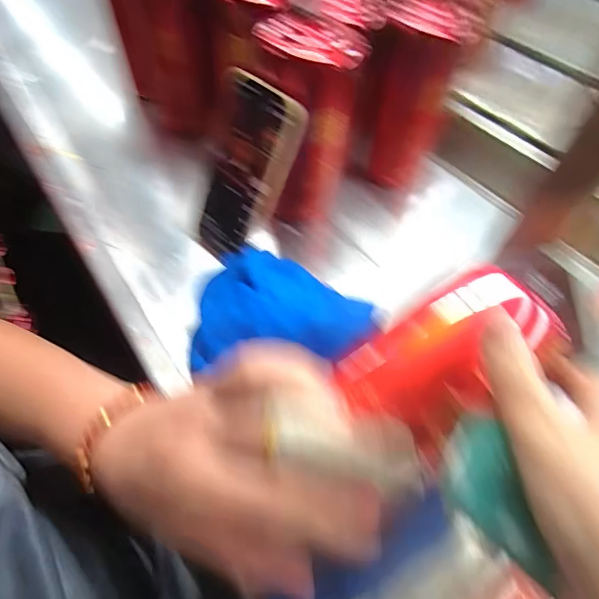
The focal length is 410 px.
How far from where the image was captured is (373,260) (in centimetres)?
45.0

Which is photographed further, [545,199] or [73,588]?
[545,199]

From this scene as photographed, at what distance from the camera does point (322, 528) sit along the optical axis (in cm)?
16.9

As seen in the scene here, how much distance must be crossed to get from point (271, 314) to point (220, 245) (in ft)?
0.354

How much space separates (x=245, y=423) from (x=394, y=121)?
393mm

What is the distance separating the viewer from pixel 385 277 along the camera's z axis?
45.3cm

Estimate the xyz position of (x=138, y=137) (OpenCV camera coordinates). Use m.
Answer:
(-0.223, -0.226, 0.563)

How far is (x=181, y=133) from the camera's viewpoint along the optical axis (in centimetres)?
52.2

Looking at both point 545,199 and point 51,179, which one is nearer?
point 545,199

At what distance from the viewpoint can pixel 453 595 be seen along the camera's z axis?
249 millimetres

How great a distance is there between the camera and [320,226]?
44.0cm

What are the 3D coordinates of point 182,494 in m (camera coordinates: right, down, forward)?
(-0.052, 0.087, 0.181)

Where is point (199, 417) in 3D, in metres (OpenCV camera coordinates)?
(-0.047, 0.056, 0.191)

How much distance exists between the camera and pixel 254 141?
1.160ft

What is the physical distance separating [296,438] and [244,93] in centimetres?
29.1

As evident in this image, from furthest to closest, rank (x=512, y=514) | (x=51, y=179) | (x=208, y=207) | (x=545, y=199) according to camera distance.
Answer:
(x=51, y=179), (x=208, y=207), (x=545, y=199), (x=512, y=514)

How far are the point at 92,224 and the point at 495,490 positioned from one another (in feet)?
1.357

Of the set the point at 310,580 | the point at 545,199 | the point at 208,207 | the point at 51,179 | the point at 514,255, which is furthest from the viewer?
the point at 51,179

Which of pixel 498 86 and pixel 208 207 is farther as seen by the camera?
pixel 498 86

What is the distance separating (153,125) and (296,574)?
1.783 ft

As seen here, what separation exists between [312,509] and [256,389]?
0.055 meters

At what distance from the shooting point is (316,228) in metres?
0.442

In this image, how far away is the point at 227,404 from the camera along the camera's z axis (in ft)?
0.611
